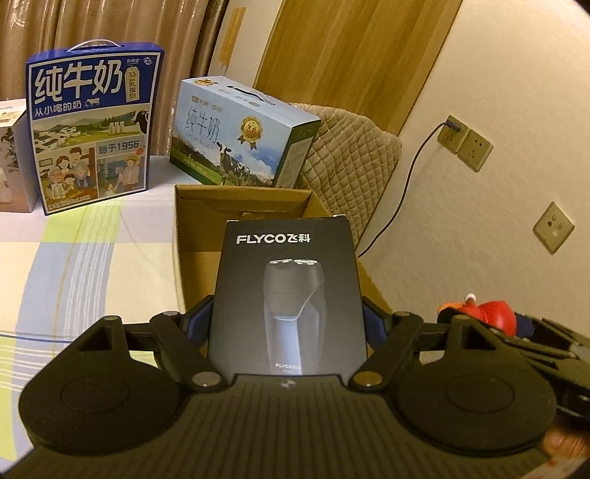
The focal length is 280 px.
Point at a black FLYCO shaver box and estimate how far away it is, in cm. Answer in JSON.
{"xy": [288, 295], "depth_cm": 13.6}
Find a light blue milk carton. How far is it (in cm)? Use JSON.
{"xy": [240, 136], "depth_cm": 47.3}
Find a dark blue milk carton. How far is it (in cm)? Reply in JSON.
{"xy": [92, 129], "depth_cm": 33.8}
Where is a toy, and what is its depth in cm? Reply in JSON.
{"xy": [487, 311], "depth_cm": 15.8}
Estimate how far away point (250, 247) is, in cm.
15.5
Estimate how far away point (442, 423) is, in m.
0.04
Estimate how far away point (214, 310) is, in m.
0.13
